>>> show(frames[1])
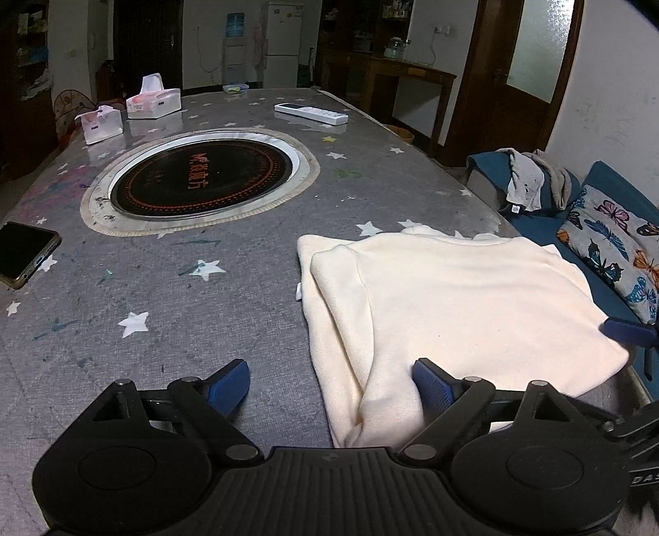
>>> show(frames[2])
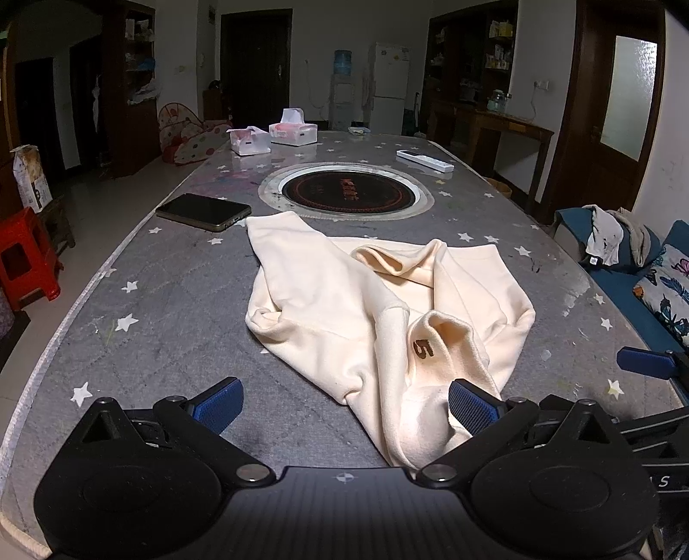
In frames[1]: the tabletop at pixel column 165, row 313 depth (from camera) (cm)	18.2
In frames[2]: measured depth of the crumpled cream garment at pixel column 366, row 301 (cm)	27.1
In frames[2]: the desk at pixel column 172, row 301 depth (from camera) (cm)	29.0
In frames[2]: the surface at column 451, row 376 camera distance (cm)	19.3
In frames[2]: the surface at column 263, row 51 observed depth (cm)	346.1
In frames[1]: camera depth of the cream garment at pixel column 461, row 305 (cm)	18.9
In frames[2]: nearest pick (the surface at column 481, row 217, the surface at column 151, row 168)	surface at column 481, row 217
